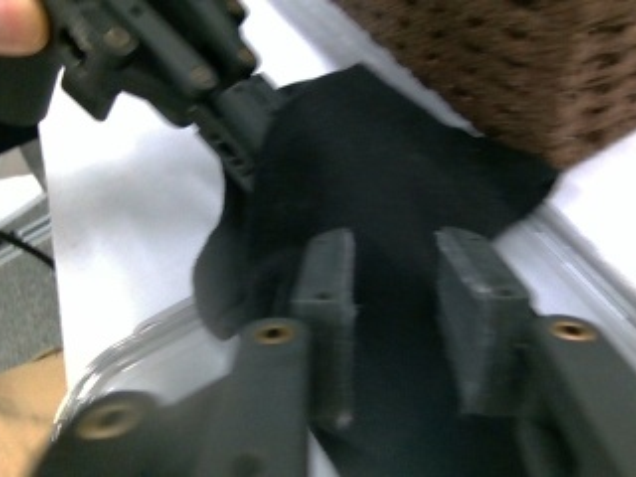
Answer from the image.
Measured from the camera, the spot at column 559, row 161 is 6.5 inches away.
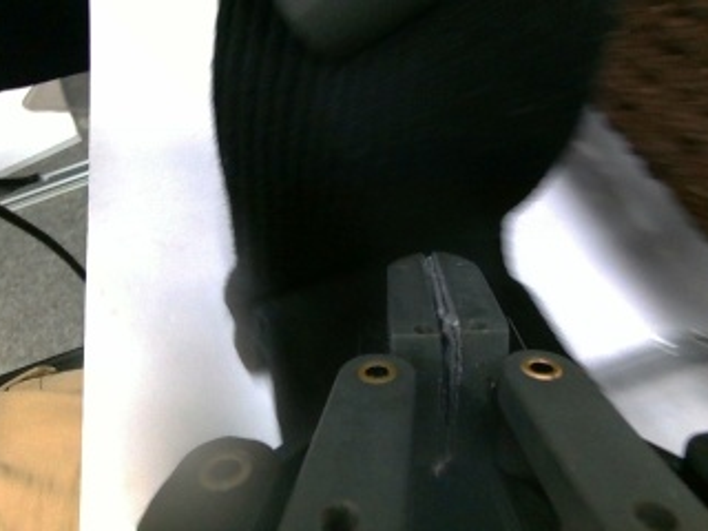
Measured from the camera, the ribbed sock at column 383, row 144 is 4.1 inches away.
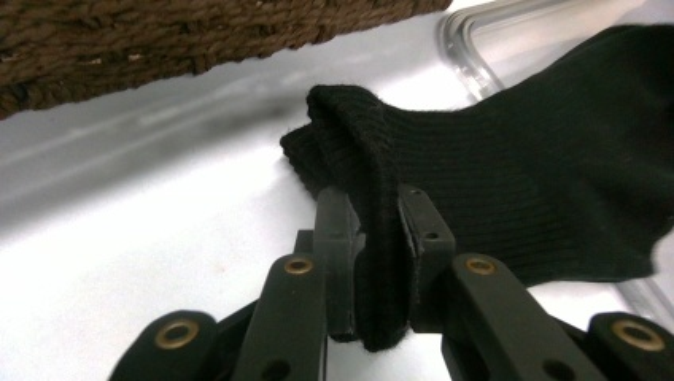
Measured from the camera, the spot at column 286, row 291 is 2.5 inches away.
